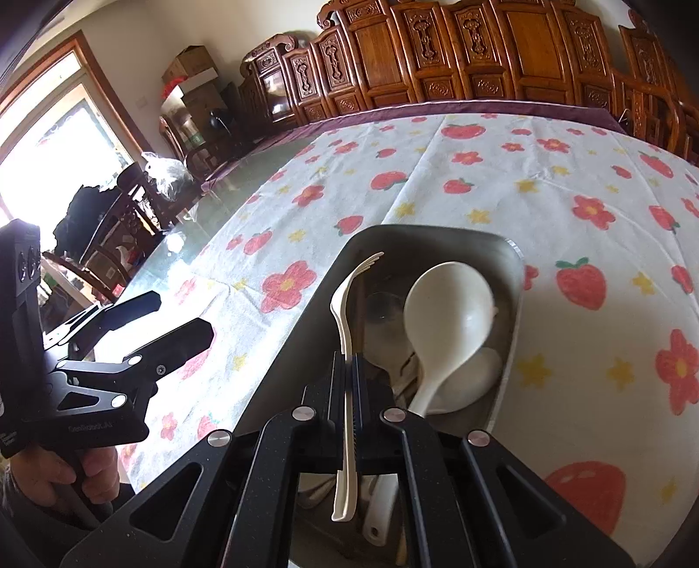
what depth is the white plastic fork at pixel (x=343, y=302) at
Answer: 0.140 metres
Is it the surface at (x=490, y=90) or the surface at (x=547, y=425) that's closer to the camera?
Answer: the surface at (x=547, y=425)
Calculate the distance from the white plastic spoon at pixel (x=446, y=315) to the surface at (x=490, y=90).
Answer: 1.144 metres
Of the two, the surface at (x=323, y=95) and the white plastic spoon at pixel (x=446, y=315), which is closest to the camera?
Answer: the white plastic spoon at pixel (x=446, y=315)
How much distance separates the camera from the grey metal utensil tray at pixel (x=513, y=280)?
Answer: 0.146 metres
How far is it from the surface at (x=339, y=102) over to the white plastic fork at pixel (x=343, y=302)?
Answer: 1.417 metres
